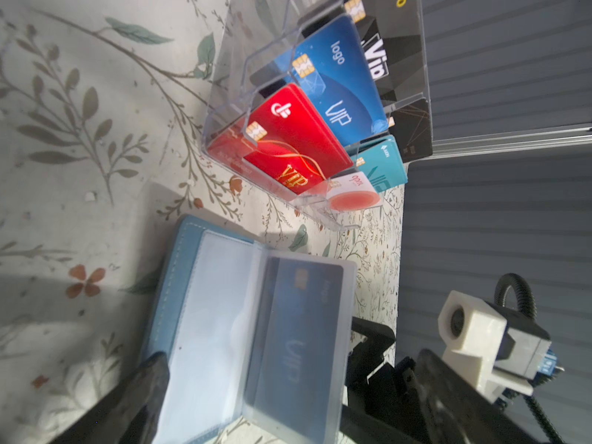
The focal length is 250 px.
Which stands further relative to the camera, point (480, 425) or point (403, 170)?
point (403, 170)

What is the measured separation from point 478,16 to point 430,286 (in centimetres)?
57.0

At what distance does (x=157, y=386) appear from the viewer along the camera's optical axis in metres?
0.086

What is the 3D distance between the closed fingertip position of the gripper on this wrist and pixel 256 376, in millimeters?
76

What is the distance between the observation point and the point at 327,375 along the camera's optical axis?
136mm

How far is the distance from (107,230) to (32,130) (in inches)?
1.49

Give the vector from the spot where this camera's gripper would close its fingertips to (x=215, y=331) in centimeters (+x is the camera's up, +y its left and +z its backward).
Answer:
(-0.2, 3.9, -3.3)

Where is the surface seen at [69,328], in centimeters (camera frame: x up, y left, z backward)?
(-3.6, 8.2, -8.8)

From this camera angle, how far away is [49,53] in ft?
0.268

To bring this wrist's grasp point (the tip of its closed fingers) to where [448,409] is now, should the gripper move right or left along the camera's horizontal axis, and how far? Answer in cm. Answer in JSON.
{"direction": "right", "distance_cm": 4.9}

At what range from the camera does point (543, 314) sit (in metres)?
0.582

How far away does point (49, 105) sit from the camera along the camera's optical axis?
0.269 feet

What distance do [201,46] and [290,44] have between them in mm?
52

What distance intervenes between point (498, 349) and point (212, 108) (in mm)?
213

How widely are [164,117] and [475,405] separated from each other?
0.152 metres

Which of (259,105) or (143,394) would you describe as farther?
(259,105)

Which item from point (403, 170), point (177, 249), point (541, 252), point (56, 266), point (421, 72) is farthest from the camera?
point (541, 252)

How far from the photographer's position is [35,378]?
81 mm

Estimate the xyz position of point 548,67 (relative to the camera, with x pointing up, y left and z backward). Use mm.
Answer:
(274, -477, -483)

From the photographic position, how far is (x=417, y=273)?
0.725 meters

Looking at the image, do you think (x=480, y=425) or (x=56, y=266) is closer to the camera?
(x=480, y=425)

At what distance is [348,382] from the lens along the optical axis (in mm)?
240

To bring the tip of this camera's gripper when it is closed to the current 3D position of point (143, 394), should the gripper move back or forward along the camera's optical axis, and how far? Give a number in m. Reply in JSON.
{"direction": "back", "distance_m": 0.017}

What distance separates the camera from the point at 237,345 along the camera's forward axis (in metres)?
0.147

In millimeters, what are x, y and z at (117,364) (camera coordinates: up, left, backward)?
(-55, 75, -102)

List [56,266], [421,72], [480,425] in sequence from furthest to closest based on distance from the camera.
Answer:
1. [421,72]
2. [56,266]
3. [480,425]

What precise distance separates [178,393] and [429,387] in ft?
0.345
